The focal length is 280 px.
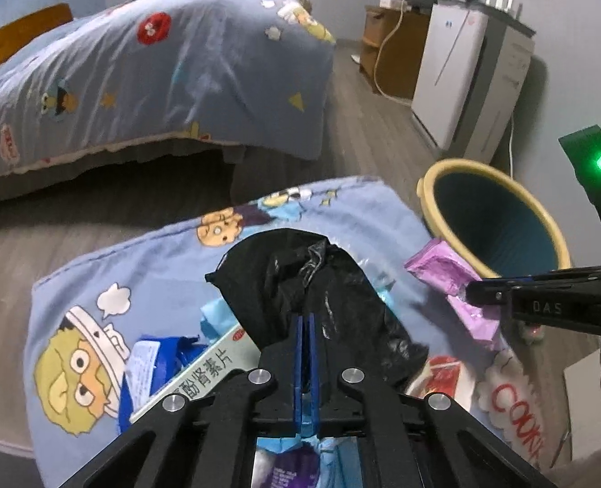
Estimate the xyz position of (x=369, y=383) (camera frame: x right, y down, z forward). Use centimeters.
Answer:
(2.0, 4.1, 7.2)

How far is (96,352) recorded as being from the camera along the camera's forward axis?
20.6 cm

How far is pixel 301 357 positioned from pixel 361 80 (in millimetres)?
1701

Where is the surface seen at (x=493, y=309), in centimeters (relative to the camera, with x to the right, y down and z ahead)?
(15.1, 5.0, 17.4)

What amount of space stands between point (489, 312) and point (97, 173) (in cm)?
108.7

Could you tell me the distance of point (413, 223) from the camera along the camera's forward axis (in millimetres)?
313

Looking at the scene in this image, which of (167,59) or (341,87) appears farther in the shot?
(341,87)

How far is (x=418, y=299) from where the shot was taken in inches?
9.84

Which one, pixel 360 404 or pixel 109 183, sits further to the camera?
pixel 109 183

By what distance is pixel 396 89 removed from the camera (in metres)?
1.225

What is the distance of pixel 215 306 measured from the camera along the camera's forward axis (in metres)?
0.211

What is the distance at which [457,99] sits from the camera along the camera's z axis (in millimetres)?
679

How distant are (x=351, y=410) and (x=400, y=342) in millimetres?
135

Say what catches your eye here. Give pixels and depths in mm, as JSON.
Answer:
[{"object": "pill box", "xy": [203, 371], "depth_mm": 154}]

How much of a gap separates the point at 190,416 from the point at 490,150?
3.556ft

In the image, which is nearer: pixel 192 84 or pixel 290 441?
pixel 290 441

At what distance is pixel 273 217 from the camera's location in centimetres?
31.0

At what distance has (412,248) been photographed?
0.944 feet
